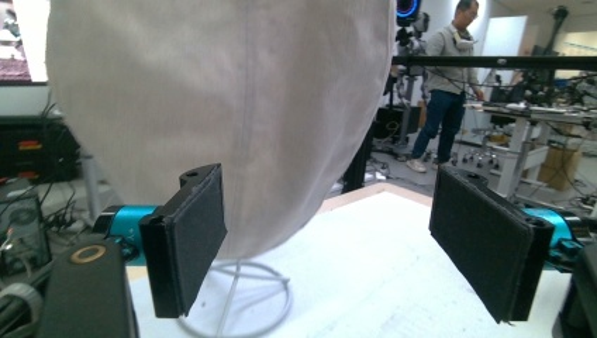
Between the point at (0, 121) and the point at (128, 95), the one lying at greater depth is the point at (0, 121).
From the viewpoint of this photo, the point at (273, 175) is 8 in away.
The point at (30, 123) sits 84 in from the camera.
